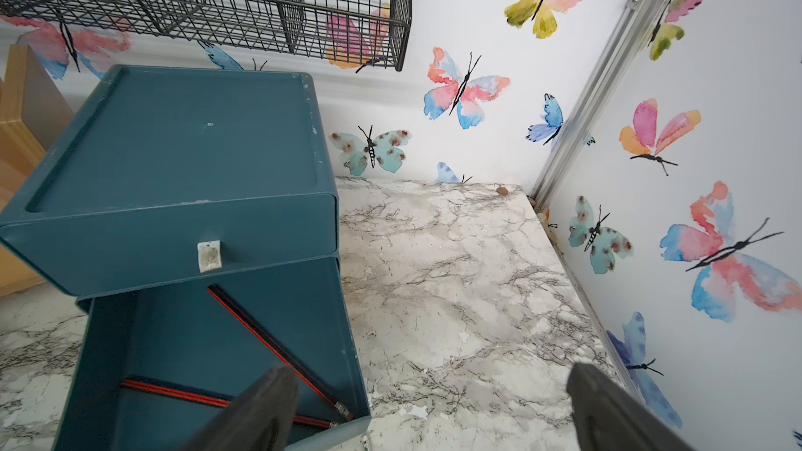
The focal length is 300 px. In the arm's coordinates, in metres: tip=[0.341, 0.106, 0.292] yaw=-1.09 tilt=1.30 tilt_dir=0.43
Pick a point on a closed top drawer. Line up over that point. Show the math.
Closed top drawer: pixel (137, 247)
Going straight down, the gripper lands: below the picture
Error right in the picture ≈ -0.185 m
Error up in the picture ≈ 0.098 m
Picture right, in the arm's axes = (cos(yaw), sin(yaw)) = (cos(-1.09), sin(-1.09)) = (0.462, -0.887)
Picture up, in the arm's axes = (-sin(yaw), cos(yaw)) = (0.887, 0.462)
Move = error right × picture right + error up × picture up = -0.185 × (0.462, -0.887) + 0.098 × (0.887, 0.462) = (0.001, 0.209) m
New position = tip + move = (0.341, 0.106) + (0.001, 0.209) = (0.342, 0.315) m
Distance to move = √(0.001² + 0.209²) = 0.209 m
Lined up before the move (within 0.02 m)? 0.209 ≥ 0.02, so no
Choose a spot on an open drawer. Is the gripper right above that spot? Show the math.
Open drawer: pixel (192, 341)
Going straight down, the gripper lands: below the picture
Error right in the picture ≈ -0.184 m
Error up in the picture ≈ 0.091 m
Picture right, in the arm's axes = (cos(yaw), sin(yaw)) = (cos(-1.09), sin(-1.09)) = (0.462, -0.887)
Picture up, in the arm's axes = (-sin(yaw), cos(yaw)) = (0.887, 0.462)
Move = error right × picture right + error up × picture up = -0.184 × (0.462, -0.887) + 0.091 × (0.887, 0.462) = (-0.004, 0.205) m
New position = tip + move = (0.341, 0.106) + (-0.004, 0.205) = (0.337, 0.311) m
Distance to move = √((-0.004)² + 0.205²) = 0.205 m
Lined up (within 0.02 m)? 0.205 ≥ 0.02, so no
